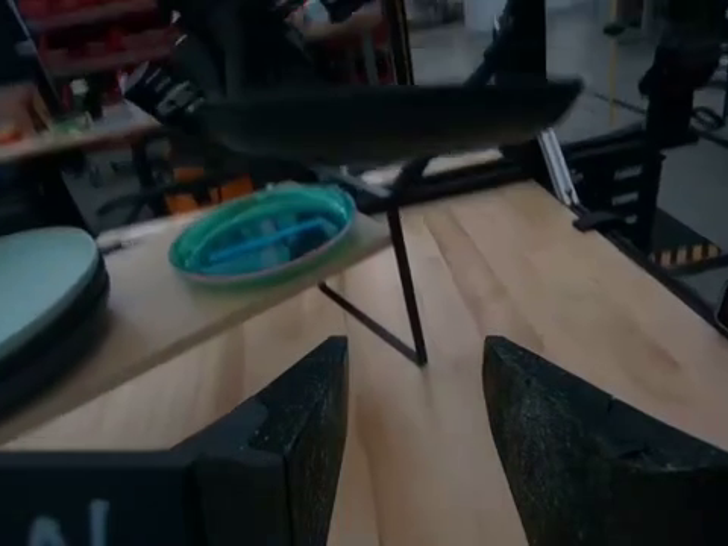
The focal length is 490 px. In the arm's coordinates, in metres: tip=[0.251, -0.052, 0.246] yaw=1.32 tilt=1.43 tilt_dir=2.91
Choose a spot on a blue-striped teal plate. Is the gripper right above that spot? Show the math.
Blue-striped teal plate: pixel (263, 246)
Where the gripper would land: below the picture
Offset right in the picture ~ -0.121 m
Offset up in the picture ~ 0.284 m
Picture right, in the arm's axes = (cos(yaw), sin(yaw)) = (cos(1.32), sin(1.32)) = (0.248, 0.969)
Picture up, in the arm's axes = (-sin(yaw), cos(yaw)) = (-0.969, 0.248)
Move = offset right * picture right + offset up * picture up = -0.121 * (0.248, 0.969) + 0.284 * (-0.969, 0.248) = (-0.305, -0.047) m
Goal = tip + move = (0.251, -0.052) + (-0.305, -0.047) = (-0.054, -0.099) m
Distance to move = sqrt((-0.305)**2 + (-0.047)**2) = 0.309 m
Lined up (within 0.02 m)? 0.309 >= 0.02, so no
